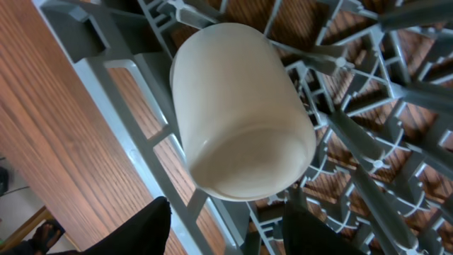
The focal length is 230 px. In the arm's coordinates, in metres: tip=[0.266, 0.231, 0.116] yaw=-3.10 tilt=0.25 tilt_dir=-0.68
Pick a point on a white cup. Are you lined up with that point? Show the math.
White cup: at (248, 131)
Going straight down, the gripper lands at: (230, 193)
Error right in the picture ≈ 0.007 m
Error up in the picture ≈ 0.031 m
Picture right, in the arm's axes = (cos(yaw), sin(yaw)) = (cos(-3.10), sin(-3.10)) = (-0.999, -0.042)
Picture up, in the arm's axes = (-sin(yaw), cos(yaw)) = (0.042, -0.999)
Move = error right * picture right + error up * picture up = 0.007 * (-0.999, -0.042) + 0.031 * (0.042, -0.999) = (-0.006, -0.031) m
Goal = tip + move = (0.266, 0.231) + (-0.006, -0.031) = (0.260, 0.200) m
Length of the move = sqrt((-0.006)^2 + (-0.031)^2) = 0.032 m
Lined up (within 0.02 m)? 0.032 >= 0.02, so no
